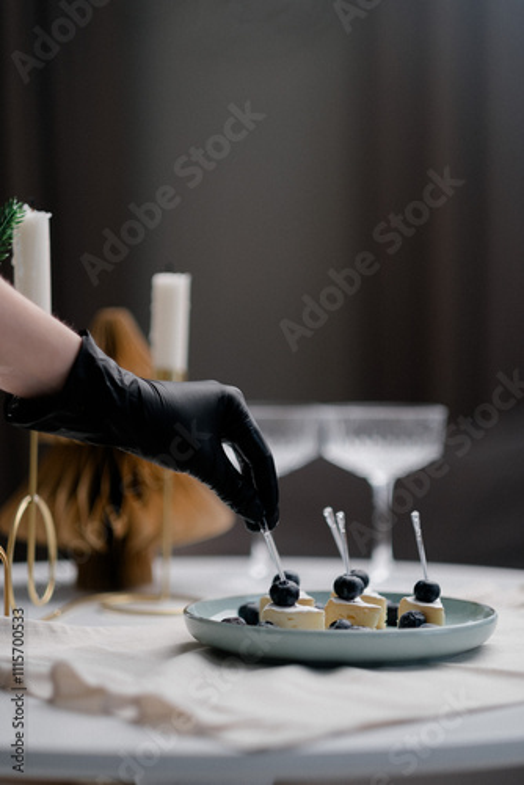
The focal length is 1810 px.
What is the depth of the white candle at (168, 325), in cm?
133.1
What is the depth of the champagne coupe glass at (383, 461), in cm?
143.5
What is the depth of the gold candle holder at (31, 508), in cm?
123.8
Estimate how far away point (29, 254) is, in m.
1.183
